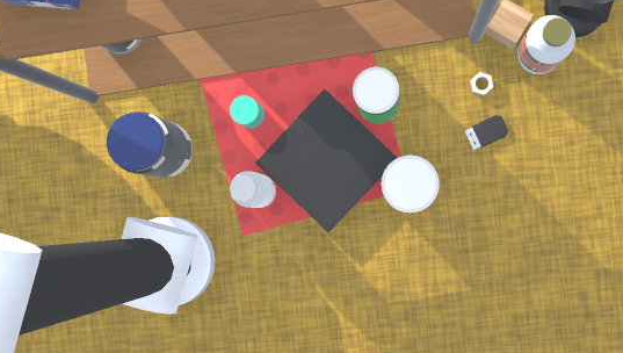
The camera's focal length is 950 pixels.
**Question:** Q: distance between the bottle located at 253,189 and the jar located at 149,145?
A) 31 centimetres B) 13 centimetres C) 20 centimetres D) 49 centimetres
**Answer:** B

**Question:** depth from camera for the bottle located at 253,189
A) 108 centimetres B) 218 centimetres
**Answer:** A

**Question:** If I'm looking through this camera, how far away is the jar located at 149,145?
A) 191 centimetres B) 108 centimetres
**Answer:** B

**Question:** How far from the camera would you say pixel 327,98 is?
A) 467 centimetres B) 295 centimetres C) 118 centimetres D) 187 centimetres
**Answer:** C

**Question:** Depth of the can located at 410,184 from the viewer?
A) 50 centimetres B) 107 centimetres C) 74 centimetres
**Answer:** B

**Question:** Give me the depth of pixel 16,141.
A) 73 centimetres B) 125 centimetres
**Answer:** B

